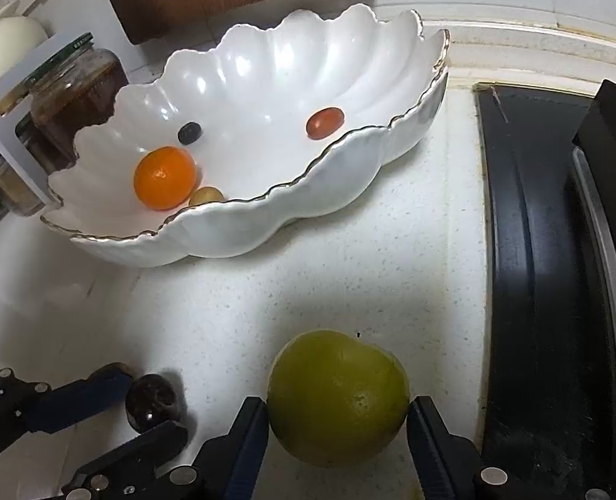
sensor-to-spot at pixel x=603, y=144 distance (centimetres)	13.2
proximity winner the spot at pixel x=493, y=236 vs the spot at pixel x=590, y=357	spot at pixel x=590, y=357
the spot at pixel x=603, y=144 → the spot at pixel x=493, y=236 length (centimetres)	7.8
